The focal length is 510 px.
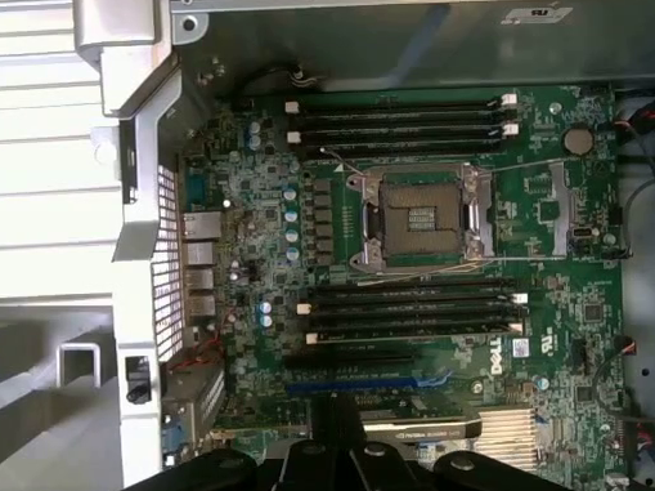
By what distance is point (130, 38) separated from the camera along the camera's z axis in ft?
0.668

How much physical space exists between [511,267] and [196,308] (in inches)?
8.77

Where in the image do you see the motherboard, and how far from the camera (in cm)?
(553, 369), 37.1 cm

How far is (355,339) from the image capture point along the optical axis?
1.154 feet

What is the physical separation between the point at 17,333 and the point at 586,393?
0.411 metres

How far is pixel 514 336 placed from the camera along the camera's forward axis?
0.368 m

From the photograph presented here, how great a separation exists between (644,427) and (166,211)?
0.364 meters

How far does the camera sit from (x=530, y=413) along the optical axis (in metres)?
0.360

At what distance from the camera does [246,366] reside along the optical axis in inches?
13.99

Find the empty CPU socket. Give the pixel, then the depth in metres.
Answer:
(424, 219), 0.363 metres

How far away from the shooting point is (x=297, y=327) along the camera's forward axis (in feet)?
1.163

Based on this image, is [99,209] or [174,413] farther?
[99,209]

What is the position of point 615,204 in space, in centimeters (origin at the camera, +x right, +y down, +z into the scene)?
(20.5, -2.9, 37.4)

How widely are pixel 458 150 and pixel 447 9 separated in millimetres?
147

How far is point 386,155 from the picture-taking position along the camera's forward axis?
36.2 cm

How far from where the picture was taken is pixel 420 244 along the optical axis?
362 mm

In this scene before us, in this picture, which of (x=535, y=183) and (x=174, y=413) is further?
(x=535, y=183)

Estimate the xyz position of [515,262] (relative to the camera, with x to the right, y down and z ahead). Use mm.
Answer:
(133, 12, 369)

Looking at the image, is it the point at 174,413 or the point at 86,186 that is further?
the point at 86,186
